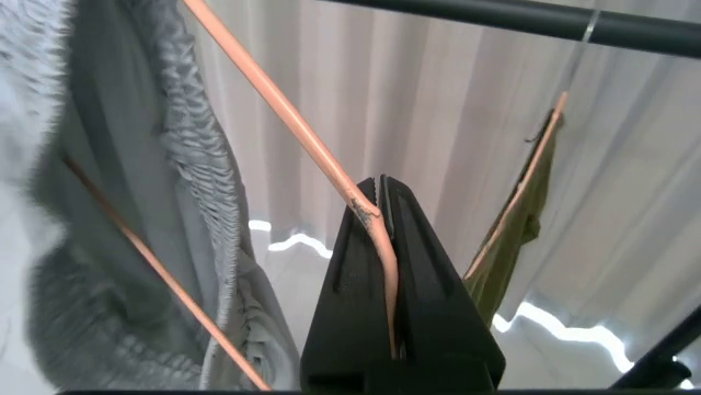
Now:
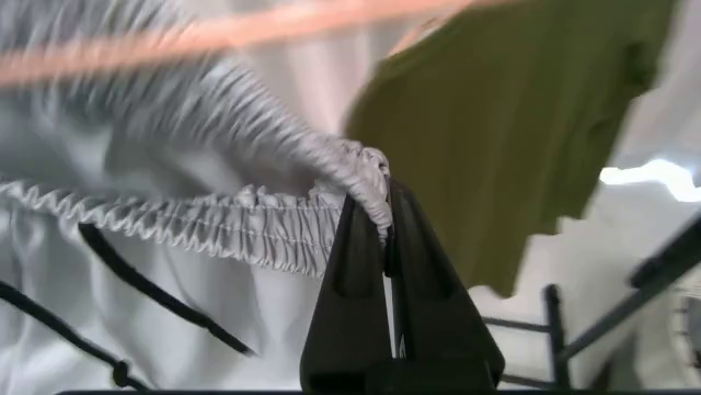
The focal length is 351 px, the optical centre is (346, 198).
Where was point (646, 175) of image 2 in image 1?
[598, 338]
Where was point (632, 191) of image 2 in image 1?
[584, 351]
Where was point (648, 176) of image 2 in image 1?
[600, 340]
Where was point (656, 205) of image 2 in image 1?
[604, 370]
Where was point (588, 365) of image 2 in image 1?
out of view
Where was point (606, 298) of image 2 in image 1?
out of view
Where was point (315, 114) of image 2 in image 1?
[317, 208]
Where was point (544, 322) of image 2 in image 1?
out of view
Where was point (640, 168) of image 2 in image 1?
[592, 330]
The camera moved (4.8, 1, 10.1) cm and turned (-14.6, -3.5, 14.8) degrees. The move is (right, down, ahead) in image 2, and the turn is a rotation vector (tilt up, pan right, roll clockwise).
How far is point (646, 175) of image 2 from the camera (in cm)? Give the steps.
Match in image 1: (598, 338)
Lens distortion: too large to triangulate
Estimated depth ≈ 116.1 cm
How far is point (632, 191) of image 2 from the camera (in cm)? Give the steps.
Match in image 1: (584, 351)
Lens distortion: small
Corrected for the turn = (584, 351) rotated by (14.6, 3.5, -14.8) degrees = (623, 193)
Disparity in x = 623 − 632 = -9 px, too small to triangulate
Estimated depth ≈ 117.6 cm
